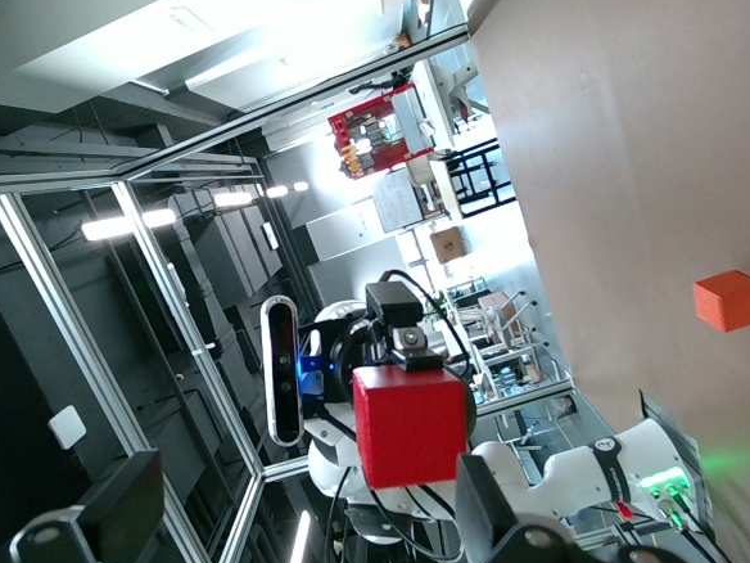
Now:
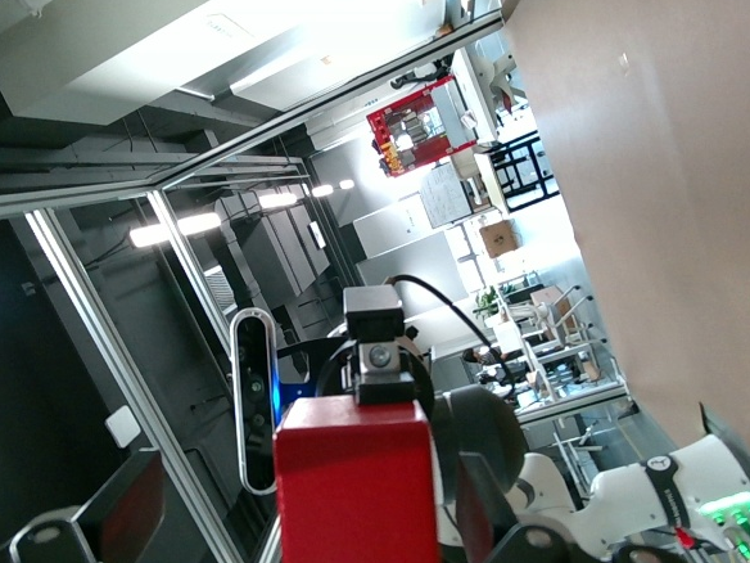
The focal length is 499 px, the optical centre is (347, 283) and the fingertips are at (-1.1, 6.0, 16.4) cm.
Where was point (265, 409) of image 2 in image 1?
[291, 377]
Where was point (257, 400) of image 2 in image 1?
[284, 371]
